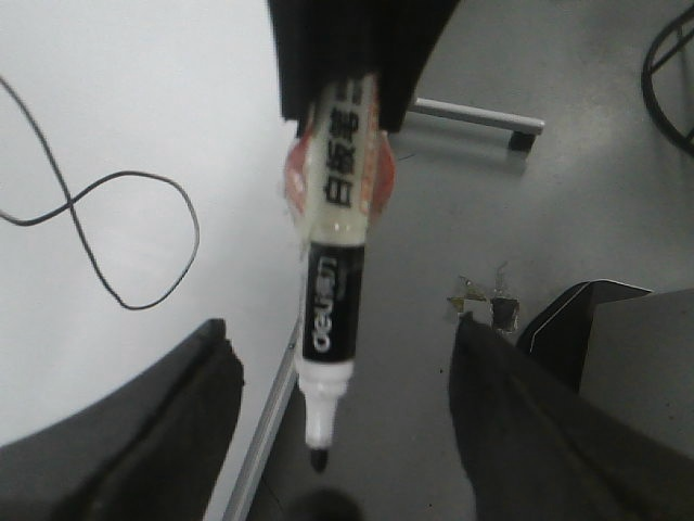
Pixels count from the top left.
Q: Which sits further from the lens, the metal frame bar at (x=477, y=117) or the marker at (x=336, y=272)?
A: metal frame bar
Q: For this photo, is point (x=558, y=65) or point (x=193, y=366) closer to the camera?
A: point (x=193, y=366)
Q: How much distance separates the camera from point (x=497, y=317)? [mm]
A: 1063
